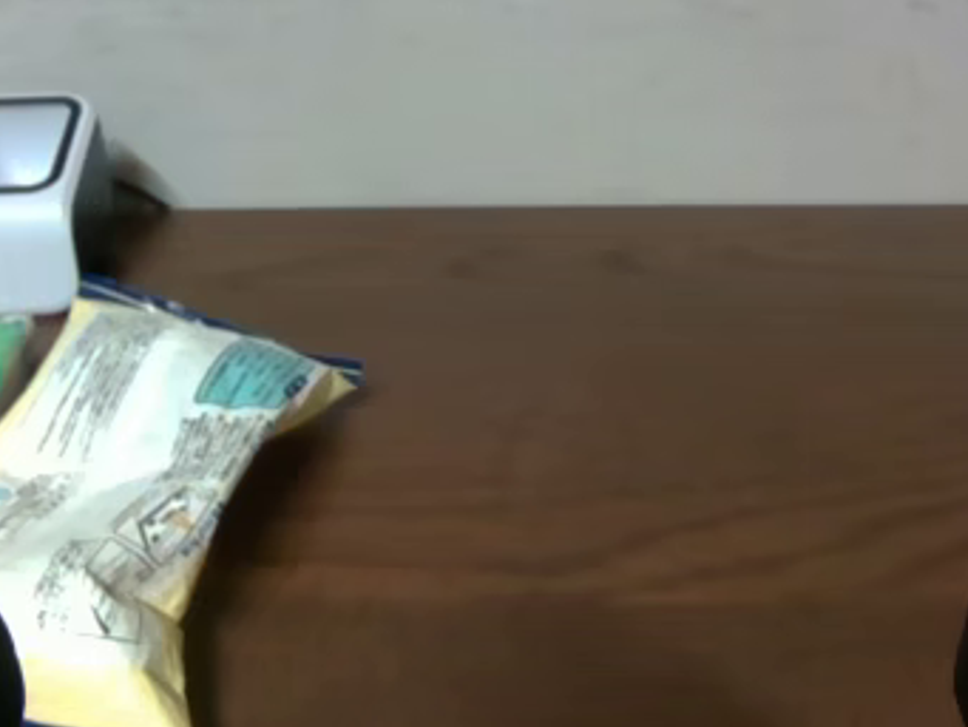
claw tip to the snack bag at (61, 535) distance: 9 in.
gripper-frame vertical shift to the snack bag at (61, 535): Down: 4 in.
